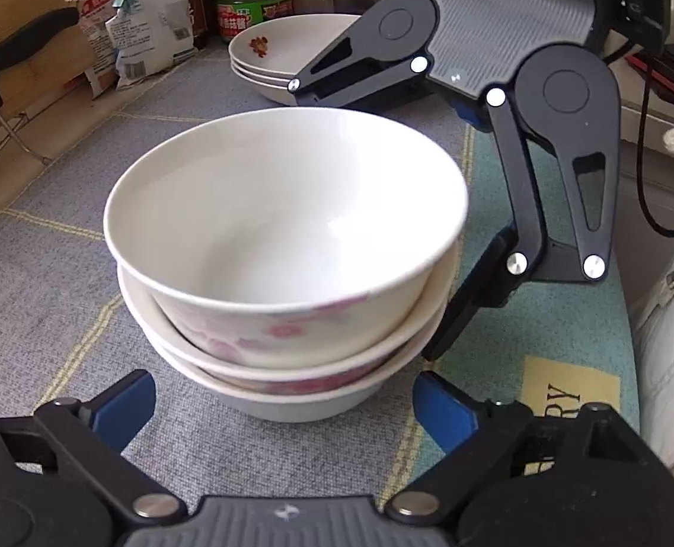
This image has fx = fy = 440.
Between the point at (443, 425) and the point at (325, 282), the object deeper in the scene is the point at (325, 282).
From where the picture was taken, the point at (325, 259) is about 17 cm away.
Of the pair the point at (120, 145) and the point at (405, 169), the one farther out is the point at (120, 145).
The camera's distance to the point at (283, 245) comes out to 17 cm.
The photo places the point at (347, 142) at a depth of 17 cm.
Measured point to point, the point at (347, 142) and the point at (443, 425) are 11 cm apart.
